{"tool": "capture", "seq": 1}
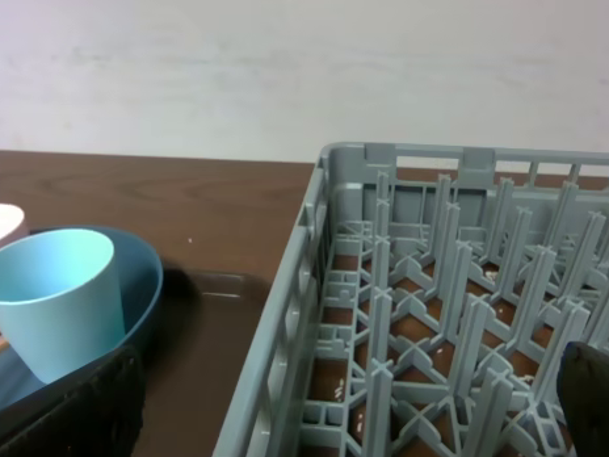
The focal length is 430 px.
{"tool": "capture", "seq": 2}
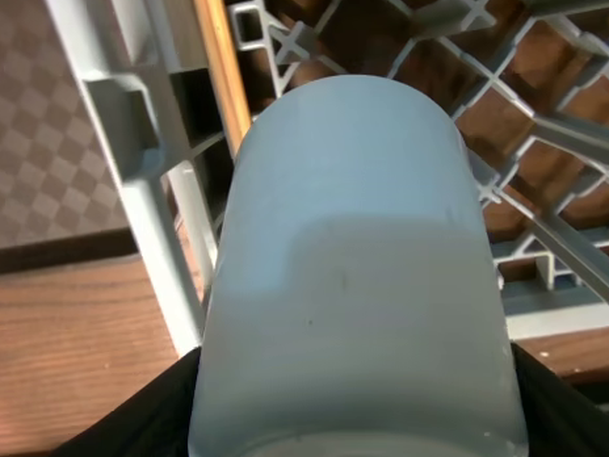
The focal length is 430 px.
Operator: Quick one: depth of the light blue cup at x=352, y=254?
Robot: 73 mm.
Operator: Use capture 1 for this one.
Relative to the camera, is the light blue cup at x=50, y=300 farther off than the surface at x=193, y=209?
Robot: No.
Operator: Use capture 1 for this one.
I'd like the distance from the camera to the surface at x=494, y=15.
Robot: 478 mm.
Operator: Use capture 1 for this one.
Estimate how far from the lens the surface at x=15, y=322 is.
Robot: 249 mm.
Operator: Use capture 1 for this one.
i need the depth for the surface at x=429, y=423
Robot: 240 mm.
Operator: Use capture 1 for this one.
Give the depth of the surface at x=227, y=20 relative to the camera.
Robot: 537 mm.
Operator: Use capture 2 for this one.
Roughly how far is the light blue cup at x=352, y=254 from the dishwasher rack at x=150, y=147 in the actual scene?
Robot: 98 mm.
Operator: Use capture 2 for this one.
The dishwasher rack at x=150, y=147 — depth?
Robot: 145 mm.
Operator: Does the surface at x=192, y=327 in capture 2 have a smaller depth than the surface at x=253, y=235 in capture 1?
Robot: Yes.
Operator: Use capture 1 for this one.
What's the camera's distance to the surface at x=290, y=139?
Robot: 605 mm.
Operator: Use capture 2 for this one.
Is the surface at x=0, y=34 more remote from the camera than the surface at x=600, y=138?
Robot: Yes.
